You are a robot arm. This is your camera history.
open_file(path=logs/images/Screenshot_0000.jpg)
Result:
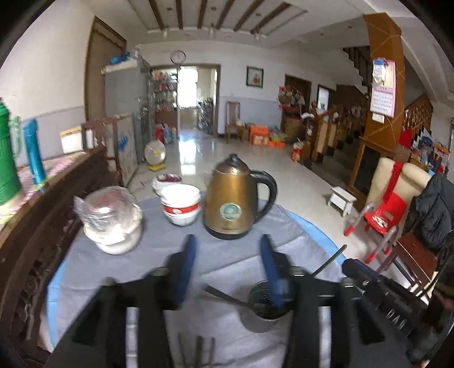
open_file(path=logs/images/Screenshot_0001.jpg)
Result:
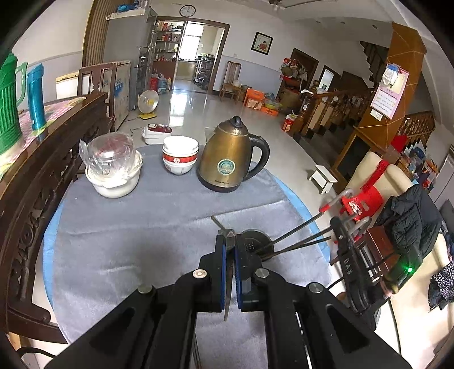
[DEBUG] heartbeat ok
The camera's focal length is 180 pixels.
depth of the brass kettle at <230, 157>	0.5 m
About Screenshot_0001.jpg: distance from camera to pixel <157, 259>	0.4 m
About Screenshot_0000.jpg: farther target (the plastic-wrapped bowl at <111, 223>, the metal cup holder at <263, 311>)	The plastic-wrapped bowl
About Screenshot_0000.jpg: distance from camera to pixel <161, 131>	3.7 m
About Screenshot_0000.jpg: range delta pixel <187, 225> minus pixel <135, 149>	-1.8 m
